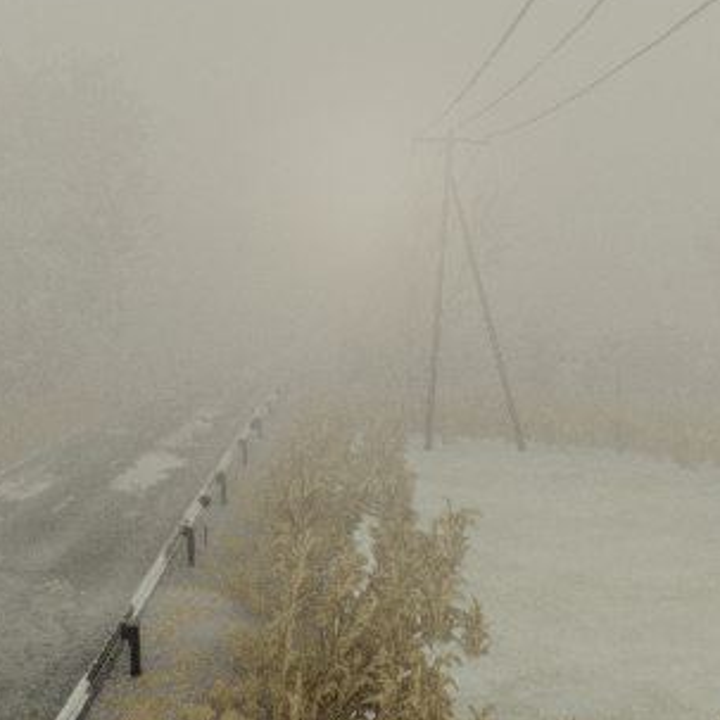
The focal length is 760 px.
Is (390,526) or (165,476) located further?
(165,476)

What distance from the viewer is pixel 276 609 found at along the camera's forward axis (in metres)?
14.3

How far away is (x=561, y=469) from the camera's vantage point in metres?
28.6

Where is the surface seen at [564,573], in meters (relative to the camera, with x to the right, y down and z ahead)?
(4.83, 5.21, 18.69)

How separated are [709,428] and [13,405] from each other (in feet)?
109

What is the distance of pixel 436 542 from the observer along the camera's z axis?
16.3 meters

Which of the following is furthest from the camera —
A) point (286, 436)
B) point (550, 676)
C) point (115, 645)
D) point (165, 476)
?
point (286, 436)

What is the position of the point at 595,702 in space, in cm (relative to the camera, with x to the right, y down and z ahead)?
(384, 571, 1284)

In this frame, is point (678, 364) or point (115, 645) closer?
point (115, 645)

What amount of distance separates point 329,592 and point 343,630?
321 cm

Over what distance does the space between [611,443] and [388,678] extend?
23531 mm

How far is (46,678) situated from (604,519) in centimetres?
1669

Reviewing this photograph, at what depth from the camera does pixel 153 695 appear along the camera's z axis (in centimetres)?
1138

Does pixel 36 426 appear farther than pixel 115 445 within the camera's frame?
Yes

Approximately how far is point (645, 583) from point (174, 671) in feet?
37.3

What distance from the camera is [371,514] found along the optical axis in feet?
70.2

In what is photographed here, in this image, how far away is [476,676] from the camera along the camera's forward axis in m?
13.5

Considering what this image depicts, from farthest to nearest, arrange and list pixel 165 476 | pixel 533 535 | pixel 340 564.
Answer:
pixel 165 476, pixel 533 535, pixel 340 564

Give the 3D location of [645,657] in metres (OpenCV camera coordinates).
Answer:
(5.24, 5.58, 14.55)

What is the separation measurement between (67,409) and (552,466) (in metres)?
23.5
